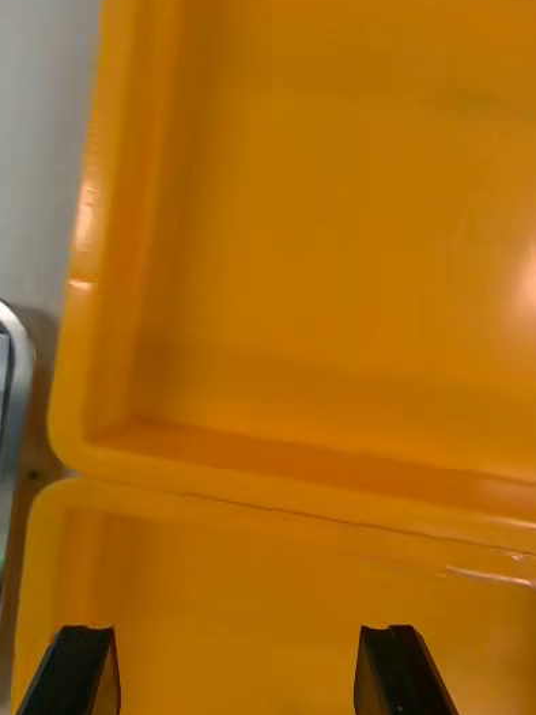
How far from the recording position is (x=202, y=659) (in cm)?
32.0

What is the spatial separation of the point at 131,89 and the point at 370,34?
0.463ft

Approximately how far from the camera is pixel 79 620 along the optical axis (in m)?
0.309

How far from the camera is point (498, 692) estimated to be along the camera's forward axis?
1.051 feet

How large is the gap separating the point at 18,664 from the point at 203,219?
25.6 cm

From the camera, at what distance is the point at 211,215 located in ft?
1.017

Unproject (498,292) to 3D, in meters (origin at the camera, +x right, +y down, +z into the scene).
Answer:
(0.130, -0.036, 0.311)

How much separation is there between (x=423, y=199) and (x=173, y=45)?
166 mm

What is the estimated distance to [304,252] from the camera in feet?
1.018

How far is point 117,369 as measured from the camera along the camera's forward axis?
0.986 ft

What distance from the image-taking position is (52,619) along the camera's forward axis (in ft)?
0.836

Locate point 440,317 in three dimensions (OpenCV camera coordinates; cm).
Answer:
(9.7, -2.2, 31.1)

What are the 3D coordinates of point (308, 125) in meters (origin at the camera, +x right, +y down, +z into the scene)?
(0.022, -0.130, 0.308)

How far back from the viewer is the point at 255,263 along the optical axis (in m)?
0.311

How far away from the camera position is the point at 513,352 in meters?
0.312

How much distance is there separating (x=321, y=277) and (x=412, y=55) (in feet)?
0.432

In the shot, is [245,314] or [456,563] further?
[245,314]

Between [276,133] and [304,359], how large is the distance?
0.128 m

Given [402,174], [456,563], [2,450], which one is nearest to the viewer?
[456,563]

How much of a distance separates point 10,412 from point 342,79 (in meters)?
0.261

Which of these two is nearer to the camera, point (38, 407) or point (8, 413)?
point (8, 413)

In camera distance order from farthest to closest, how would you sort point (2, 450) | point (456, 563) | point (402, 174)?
point (402, 174)
point (2, 450)
point (456, 563)

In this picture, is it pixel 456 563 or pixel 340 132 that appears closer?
pixel 456 563
